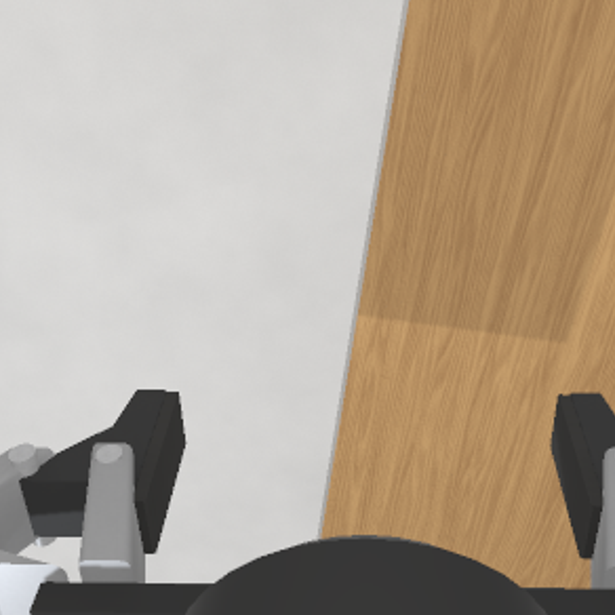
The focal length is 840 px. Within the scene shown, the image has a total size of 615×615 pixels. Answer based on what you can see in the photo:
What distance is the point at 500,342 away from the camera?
1278mm

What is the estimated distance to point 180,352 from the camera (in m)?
0.366

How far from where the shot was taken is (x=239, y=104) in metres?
0.302

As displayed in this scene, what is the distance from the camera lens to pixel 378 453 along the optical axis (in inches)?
55.89

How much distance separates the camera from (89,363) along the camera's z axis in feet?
1.224

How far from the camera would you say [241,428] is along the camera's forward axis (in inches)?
15.21
